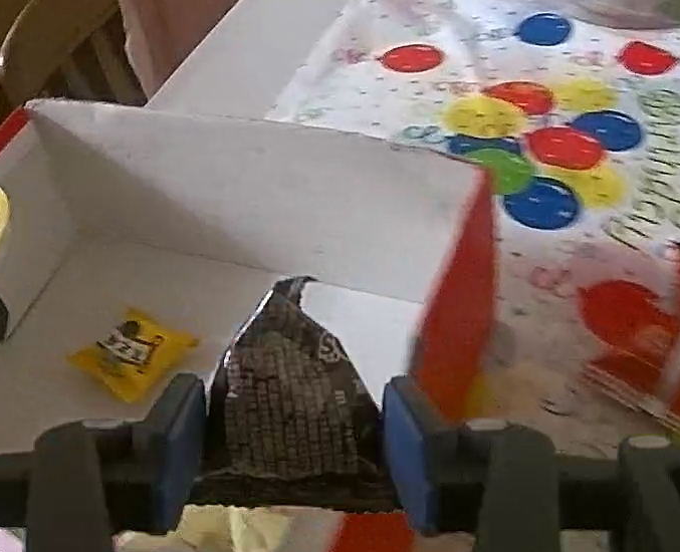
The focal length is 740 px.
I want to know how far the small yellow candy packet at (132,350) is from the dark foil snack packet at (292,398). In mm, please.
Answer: 266
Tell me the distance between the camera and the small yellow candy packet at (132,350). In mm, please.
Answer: 385
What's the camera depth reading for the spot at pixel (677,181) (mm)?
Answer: 435
